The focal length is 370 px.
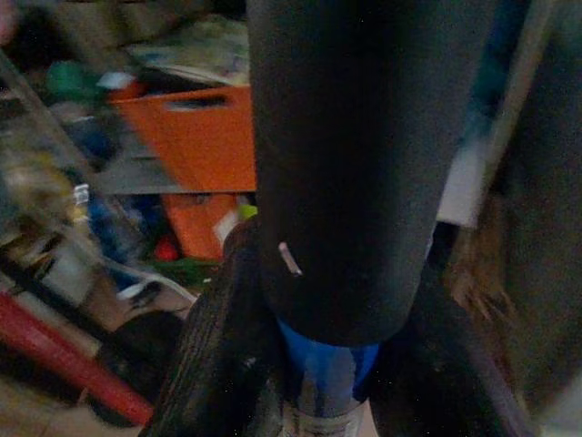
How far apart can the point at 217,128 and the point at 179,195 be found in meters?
0.28

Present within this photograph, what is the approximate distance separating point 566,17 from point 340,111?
1.686ft

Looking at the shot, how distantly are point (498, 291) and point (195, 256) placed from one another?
0.63m

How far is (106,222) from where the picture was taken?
908 millimetres

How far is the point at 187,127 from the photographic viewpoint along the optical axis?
543mm

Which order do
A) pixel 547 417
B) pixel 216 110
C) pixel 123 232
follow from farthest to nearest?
pixel 123 232, pixel 547 417, pixel 216 110

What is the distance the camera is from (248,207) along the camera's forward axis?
76.5cm

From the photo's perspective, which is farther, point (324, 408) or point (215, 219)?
point (215, 219)

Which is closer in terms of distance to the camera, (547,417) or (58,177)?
(547,417)

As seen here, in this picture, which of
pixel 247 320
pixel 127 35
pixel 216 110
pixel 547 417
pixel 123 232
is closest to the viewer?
pixel 247 320

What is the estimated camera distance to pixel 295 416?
2.89 inches

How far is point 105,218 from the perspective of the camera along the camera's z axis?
90.2 centimetres

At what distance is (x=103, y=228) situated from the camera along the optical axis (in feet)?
2.97

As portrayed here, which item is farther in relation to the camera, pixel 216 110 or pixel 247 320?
pixel 216 110

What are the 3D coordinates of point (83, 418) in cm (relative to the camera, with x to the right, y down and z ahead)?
(-51.7, 51.3, 91.3)

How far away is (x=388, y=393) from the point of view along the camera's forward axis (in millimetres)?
65

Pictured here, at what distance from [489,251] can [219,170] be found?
1.667 feet

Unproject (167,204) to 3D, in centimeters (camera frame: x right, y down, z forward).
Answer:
(-25.3, -1.6, 75.7)

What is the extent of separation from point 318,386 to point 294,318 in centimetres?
1.7

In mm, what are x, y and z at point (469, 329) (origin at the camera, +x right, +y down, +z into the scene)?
(30, 20, 62)

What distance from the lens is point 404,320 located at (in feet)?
0.20

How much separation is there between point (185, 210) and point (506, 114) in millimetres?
567

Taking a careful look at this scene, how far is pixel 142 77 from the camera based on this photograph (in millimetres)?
576
